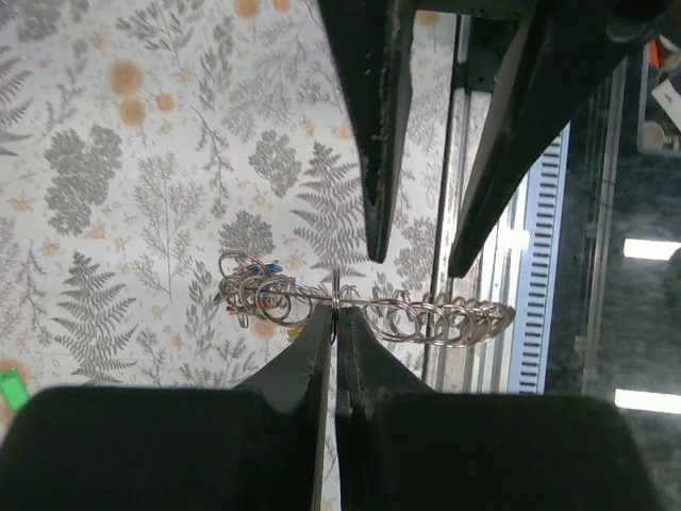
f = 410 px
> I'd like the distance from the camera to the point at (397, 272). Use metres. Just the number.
0.457
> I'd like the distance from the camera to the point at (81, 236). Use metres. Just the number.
0.465
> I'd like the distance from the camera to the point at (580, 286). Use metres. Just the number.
0.451
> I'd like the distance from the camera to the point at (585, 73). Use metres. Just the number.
0.077
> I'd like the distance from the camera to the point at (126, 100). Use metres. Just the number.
0.465
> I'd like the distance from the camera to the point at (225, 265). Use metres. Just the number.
0.462
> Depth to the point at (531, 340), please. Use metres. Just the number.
0.452
